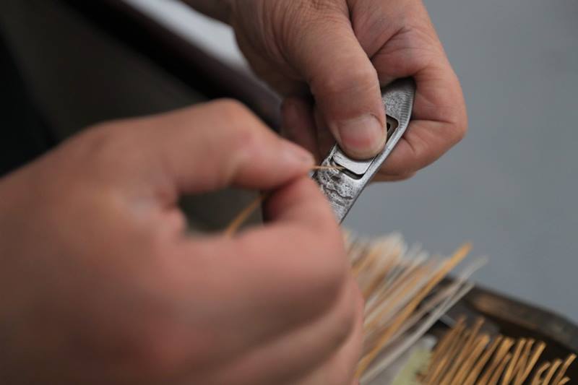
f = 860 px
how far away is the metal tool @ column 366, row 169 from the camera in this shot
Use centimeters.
37.1 centimeters
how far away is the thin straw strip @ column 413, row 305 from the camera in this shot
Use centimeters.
39.5 centimeters
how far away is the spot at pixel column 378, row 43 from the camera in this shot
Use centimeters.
41.0 centimeters
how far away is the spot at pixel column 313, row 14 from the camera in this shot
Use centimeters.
40.5 centimeters
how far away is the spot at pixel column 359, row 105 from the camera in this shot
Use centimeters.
37.6 centimeters
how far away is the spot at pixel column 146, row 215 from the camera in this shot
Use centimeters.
24.6 centimeters
